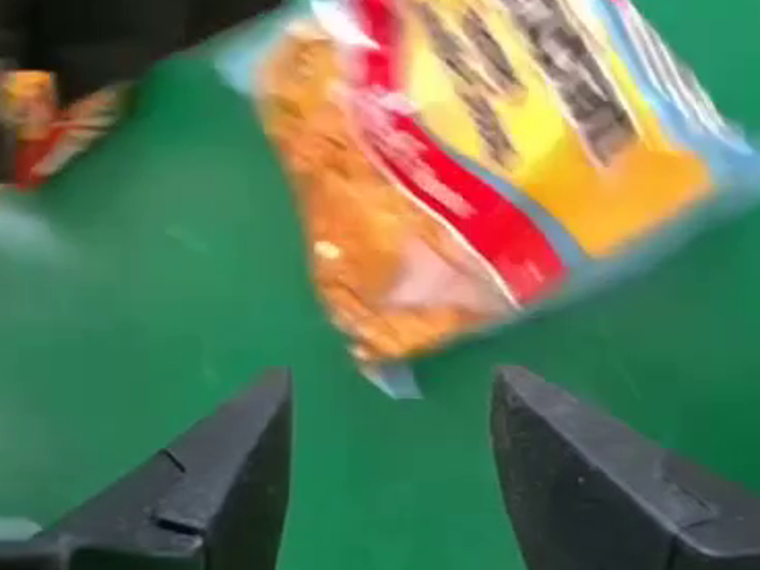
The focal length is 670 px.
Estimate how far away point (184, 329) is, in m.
0.290
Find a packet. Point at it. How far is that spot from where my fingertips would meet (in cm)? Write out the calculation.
Where the fingertips would meet: at (407, 406), depth ≈ 10.9 cm
Packet: at (515, 147), depth ≈ 16.6 cm
Forward = object depth - fingertip depth = 16.6 - 10.9 = 5.7 cm
Right of the fingertips ≈ 3.2 cm
Down from the fingertips ≈ -5.4 cm
Distance = √(forward² + right² + down²) = √(5.7² + 3.2² + (-5.4)²) = 8.5 cm
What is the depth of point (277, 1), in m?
0.196
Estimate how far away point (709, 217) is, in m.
0.161
